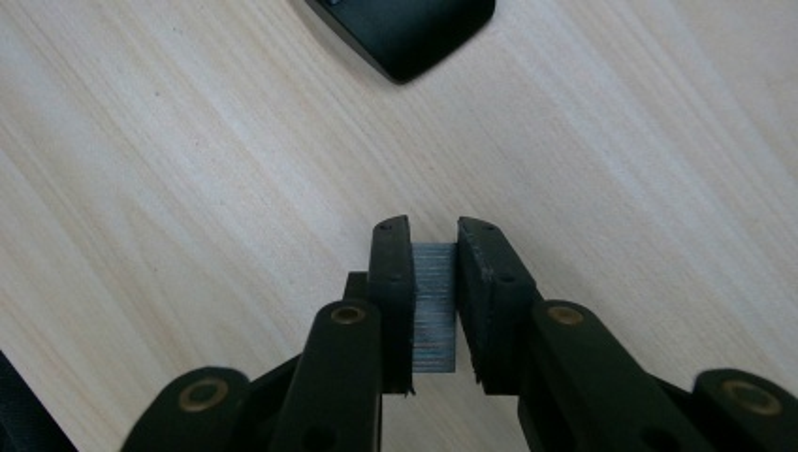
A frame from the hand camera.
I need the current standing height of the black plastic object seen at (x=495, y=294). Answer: It's 3.6 centimetres tall.
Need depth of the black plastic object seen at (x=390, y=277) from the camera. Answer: Estimated at 9.4 centimetres.
